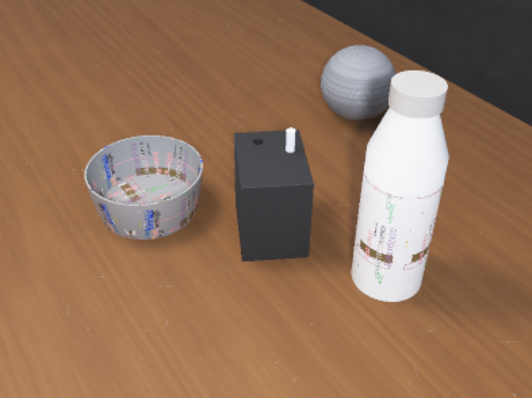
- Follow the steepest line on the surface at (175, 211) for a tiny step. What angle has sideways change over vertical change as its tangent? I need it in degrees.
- About 9°
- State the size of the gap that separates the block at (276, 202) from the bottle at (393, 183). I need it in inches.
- About 1.2 inches
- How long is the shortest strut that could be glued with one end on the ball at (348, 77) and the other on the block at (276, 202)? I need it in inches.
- About 4.1 inches
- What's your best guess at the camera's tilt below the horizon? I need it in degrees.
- About 39°
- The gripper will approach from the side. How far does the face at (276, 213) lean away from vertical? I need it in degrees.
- About 0°
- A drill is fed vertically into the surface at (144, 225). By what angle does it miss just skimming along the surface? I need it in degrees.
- About 10°
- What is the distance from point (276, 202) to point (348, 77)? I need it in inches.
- About 7.0 inches
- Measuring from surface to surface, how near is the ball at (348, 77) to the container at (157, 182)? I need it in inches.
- About 5.6 inches
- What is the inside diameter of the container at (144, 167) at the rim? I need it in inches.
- About 3.3 inches
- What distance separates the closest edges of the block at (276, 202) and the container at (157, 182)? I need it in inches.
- About 0.9 inches
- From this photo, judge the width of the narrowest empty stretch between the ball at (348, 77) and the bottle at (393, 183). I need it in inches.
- About 5.8 inches
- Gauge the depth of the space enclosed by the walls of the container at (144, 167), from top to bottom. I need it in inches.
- About 1.3 inches
